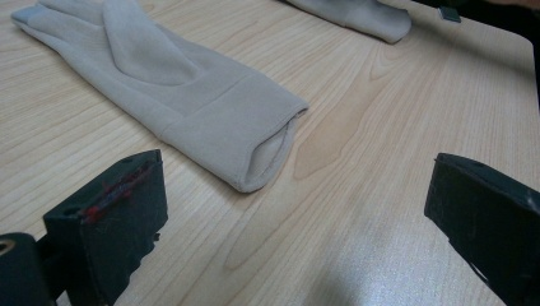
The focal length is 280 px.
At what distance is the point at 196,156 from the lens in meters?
0.150

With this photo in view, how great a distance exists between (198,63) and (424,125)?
0.174 meters

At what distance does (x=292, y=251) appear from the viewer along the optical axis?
12.2cm

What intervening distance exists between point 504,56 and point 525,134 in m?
0.140

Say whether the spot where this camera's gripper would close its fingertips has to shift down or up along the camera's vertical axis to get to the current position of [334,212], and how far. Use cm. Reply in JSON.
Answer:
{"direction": "down", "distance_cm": 2.2}

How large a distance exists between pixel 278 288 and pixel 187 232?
0.150 feet

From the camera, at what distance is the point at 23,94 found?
16.9 cm

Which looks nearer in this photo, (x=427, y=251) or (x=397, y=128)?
(x=427, y=251)

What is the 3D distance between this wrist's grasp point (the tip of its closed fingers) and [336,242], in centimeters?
4.2

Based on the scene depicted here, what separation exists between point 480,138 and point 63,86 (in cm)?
28.6

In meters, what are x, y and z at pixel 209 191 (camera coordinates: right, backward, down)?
(-0.030, -0.138, 0.019)

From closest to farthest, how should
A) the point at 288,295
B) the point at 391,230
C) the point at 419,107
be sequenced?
1. the point at 288,295
2. the point at 391,230
3. the point at 419,107

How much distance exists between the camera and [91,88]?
0.591 feet

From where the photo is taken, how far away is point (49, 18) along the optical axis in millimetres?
216

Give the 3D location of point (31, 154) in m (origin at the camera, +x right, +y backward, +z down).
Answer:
(-0.122, -0.140, 0.001)

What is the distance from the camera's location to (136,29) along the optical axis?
0.208 metres

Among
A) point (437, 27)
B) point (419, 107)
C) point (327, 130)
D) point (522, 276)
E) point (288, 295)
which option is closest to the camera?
point (522, 276)

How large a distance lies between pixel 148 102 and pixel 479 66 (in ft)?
0.988

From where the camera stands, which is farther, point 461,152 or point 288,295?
point 461,152

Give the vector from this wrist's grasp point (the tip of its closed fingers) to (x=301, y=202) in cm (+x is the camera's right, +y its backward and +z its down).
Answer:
(0.6, -2.6, 1.7)

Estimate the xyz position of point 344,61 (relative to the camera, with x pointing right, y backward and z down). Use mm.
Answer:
(65, -243, -80)

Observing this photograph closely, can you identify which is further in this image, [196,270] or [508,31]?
[508,31]

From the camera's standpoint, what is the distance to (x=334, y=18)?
0.294 meters

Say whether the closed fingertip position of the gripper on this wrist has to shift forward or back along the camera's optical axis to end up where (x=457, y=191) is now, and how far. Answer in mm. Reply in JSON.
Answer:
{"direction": "back", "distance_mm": 37}

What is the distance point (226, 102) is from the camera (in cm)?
18.6

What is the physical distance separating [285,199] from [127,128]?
0.331 feet

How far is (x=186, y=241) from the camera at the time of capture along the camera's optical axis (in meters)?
0.119
